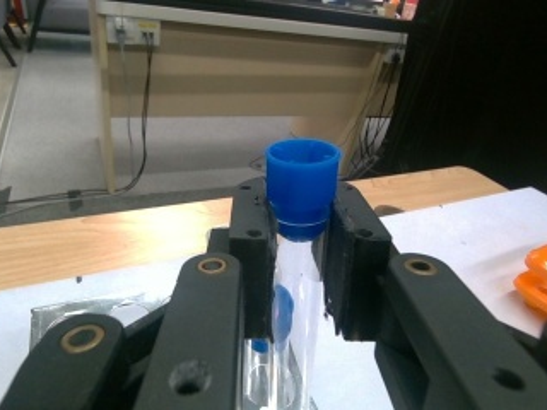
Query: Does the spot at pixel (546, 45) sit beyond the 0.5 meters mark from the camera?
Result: Yes.
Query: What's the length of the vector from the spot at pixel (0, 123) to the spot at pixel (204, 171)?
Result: ~1.14 meters
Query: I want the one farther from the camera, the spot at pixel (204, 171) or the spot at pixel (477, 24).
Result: The spot at pixel (204, 171) is deeper.
